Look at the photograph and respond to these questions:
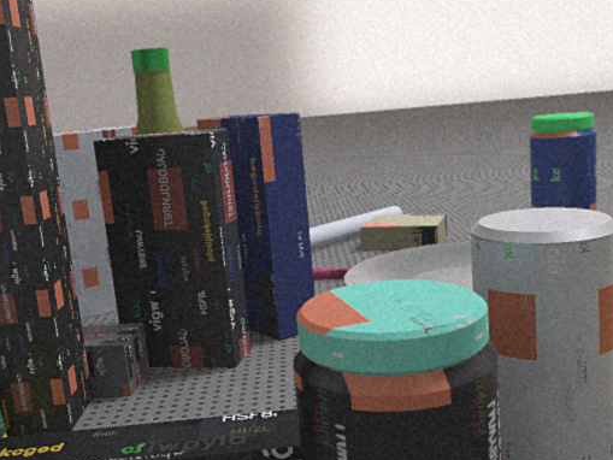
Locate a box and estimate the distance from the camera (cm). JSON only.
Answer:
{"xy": [270, 217], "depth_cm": 56.4}

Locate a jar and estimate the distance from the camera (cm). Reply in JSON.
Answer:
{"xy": [399, 410], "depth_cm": 24.3}

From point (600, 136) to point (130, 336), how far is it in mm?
1730

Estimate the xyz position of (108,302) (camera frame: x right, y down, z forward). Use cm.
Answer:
(-18.4, 6.8, 70.0)

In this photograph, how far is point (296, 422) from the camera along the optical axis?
339mm

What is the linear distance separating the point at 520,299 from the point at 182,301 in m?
0.274

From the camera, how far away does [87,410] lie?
18.97 inches

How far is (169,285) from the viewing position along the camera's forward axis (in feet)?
1.743

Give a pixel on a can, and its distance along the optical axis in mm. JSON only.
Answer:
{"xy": [554, 342], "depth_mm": 324}

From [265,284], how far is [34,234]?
7.99 inches

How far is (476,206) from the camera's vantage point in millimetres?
1095

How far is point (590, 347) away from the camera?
0.325 metres

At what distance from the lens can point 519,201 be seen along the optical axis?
1104mm

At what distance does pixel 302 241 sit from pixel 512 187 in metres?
0.750

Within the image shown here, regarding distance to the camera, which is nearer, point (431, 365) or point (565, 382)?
point (431, 365)

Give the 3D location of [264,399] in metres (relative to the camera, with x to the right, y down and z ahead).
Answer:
(-0.027, 0.107, 0.475)

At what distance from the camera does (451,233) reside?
0.927 metres

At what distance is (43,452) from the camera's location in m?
0.330
